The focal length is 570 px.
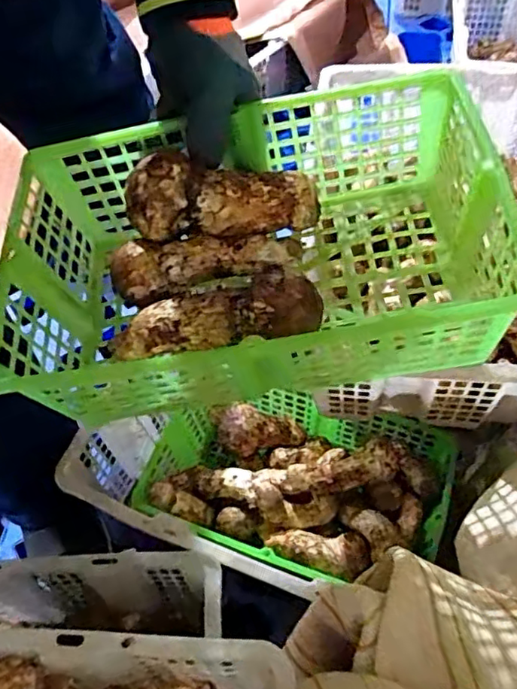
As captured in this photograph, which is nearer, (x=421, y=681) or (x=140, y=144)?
(x=421, y=681)

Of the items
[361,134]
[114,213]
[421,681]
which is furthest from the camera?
[361,134]

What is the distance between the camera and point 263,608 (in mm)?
683

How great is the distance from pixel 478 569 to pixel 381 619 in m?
0.171

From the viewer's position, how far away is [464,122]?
15.60 inches

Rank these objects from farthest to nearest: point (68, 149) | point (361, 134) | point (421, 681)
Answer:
point (361, 134) → point (68, 149) → point (421, 681)

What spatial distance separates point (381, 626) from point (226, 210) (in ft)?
1.038

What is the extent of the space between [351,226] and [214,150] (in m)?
0.128

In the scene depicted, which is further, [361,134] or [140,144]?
[361,134]

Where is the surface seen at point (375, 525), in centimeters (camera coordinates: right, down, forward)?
(13.0, 20.1, 63.2)

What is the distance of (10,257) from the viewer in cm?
40.4

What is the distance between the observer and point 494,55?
1.191m

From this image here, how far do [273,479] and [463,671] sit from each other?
0.346m

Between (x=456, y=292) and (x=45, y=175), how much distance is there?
337mm

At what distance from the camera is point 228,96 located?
0.418m

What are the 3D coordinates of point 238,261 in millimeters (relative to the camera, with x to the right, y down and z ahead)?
(-15, -64, 443)

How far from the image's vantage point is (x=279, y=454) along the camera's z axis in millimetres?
728

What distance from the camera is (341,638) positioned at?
432mm

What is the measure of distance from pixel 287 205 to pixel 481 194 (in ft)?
0.471

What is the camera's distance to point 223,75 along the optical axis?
410 mm

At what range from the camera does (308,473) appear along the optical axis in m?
0.659

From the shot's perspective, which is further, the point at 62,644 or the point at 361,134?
the point at 361,134

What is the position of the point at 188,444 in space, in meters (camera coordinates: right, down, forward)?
(-0.091, 0.131, 0.757)
